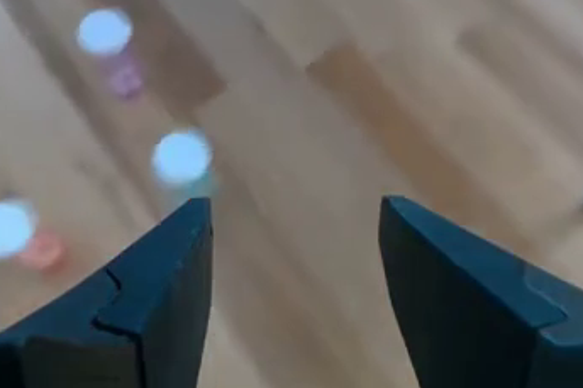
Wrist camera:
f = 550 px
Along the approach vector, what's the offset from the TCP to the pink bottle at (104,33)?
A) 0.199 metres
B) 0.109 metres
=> A
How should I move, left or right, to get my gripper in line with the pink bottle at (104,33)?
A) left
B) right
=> A
